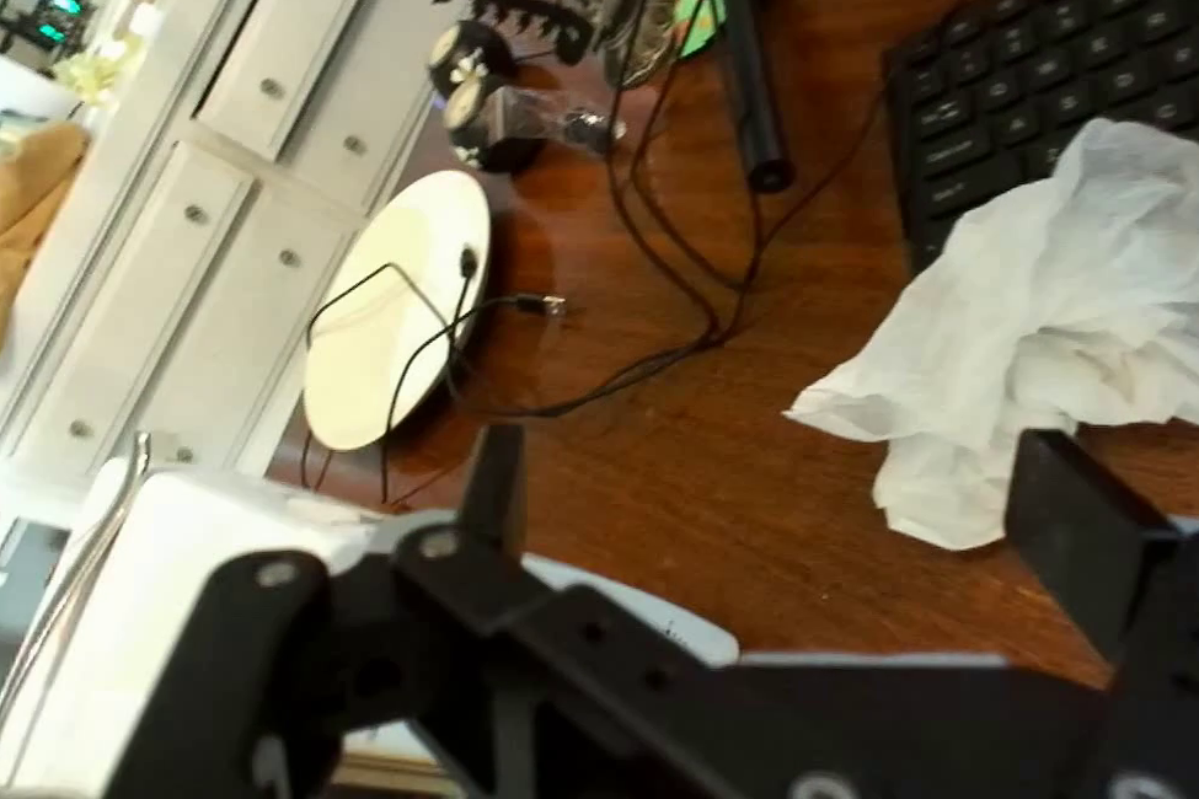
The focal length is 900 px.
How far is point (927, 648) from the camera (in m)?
0.316
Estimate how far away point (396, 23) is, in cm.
168.1
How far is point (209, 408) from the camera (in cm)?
168.3
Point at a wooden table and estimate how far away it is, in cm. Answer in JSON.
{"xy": [680, 491], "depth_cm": 42.9}
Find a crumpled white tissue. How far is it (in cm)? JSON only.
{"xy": [1079, 309], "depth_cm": 29.3}
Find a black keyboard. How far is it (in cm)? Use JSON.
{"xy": [1129, 74], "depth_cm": 32.6}
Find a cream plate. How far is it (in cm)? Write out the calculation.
Location: (378, 318)
Endpoints: (327, 448), (471, 175)
Size in pixels = √((471 - 327)² + (448 - 175)²) = 309 px
Physical size ≈ 21.9 cm
Distance = focal length · physical size / size in pixels = 900 · 21.9 / 309 = 63.8 cm
